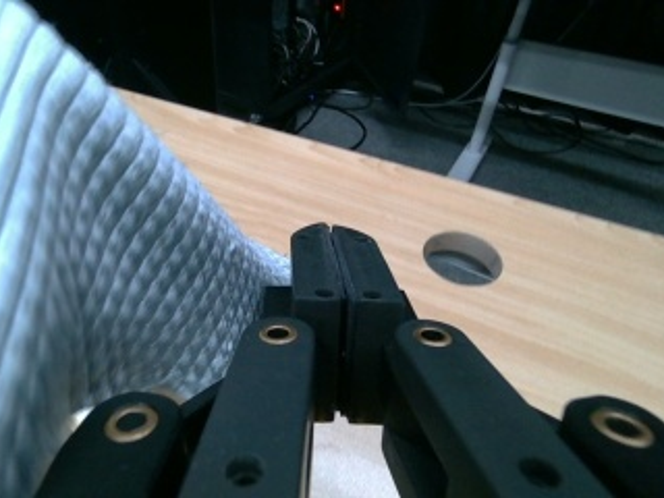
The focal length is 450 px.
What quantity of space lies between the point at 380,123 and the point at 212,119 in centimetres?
139.2

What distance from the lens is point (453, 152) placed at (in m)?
1.61

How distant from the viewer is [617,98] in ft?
4.29

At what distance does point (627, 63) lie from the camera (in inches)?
49.54

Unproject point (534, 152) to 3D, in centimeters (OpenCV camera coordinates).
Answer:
(69.9, -33.6, 163.0)

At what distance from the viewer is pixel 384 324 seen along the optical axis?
0.263 feet

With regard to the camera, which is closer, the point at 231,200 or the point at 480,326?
the point at 480,326

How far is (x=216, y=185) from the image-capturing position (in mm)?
341

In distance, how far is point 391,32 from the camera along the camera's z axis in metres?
1.49

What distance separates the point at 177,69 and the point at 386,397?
1650 millimetres

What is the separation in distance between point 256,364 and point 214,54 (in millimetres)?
1595

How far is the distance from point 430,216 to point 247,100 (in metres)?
1.35

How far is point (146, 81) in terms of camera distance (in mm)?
1381

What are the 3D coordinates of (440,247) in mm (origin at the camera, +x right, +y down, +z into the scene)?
(73, -1, 313)

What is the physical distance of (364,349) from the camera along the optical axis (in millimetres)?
81

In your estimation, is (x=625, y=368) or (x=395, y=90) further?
(x=395, y=90)

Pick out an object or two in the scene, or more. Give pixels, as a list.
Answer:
- cloth (61,260)

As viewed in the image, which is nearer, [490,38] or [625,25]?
[625,25]
